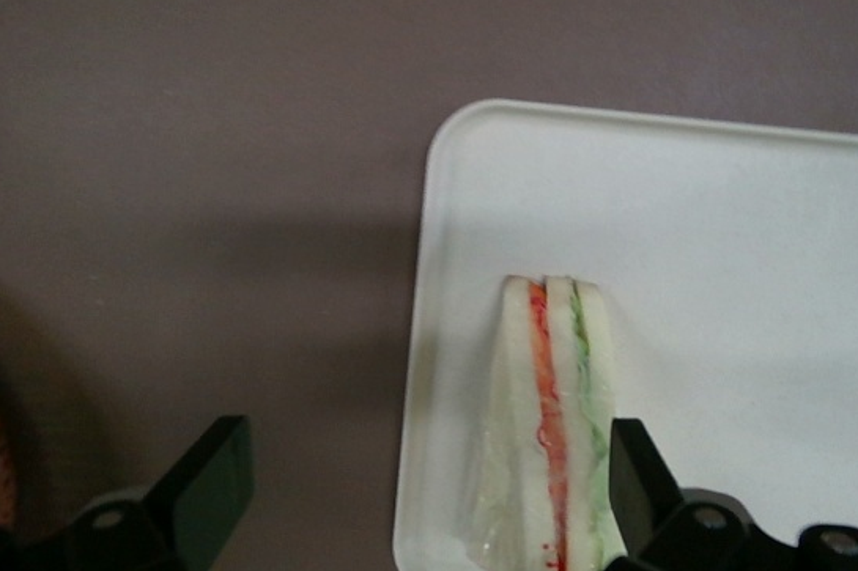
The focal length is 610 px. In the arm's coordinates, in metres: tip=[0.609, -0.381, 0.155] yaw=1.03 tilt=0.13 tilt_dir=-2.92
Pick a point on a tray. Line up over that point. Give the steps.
Tray: pixel (786, 276)
Spot straight below the gripper: (482, 310)
Offset right in the picture ≈ 0.151 m
Offset up in the picture ≈ 0.019 m
Picture right, in the arm's axes = (cos(yaw), sin(yaw)) = (cos(1.03), sin(1.03)) = (0.515, 0.857)
Picture up, in the arm's axes = (-sin(yaw), cos(yaw)) = (-0.857, 0.515)
Move = offset right * picture right + offset up * picture up = 0.151 * (0.515, 0.857) + 0.019 * (-0.857, 0.515) = (0.061, 0.139) m
New position = tip + move = (0.609, -0.381) + (0.061, 0.139) = (0.670, -0.242) m
Length of the move = sqrt(0.061^2 + 0.139^2) = 0.152 m
Lined up already (within 0.02 m)? 0.152 >= 0.02, so no
